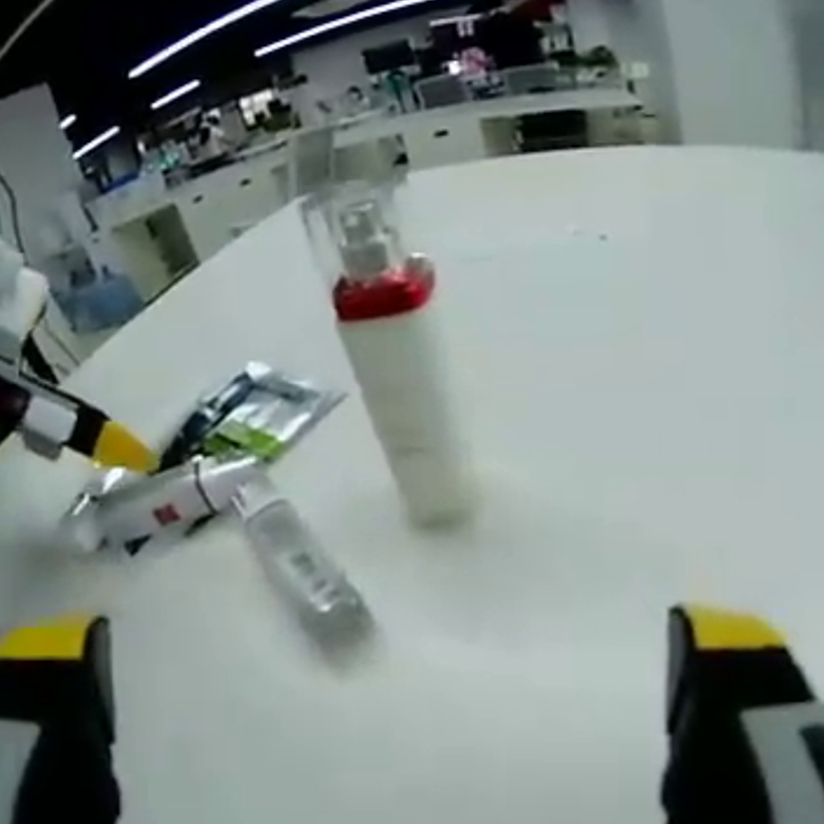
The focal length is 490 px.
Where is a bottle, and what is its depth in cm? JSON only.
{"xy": [380, 284], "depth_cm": 17.8}
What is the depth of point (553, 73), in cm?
285.1
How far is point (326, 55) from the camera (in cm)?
467.0
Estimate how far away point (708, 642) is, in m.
0.073
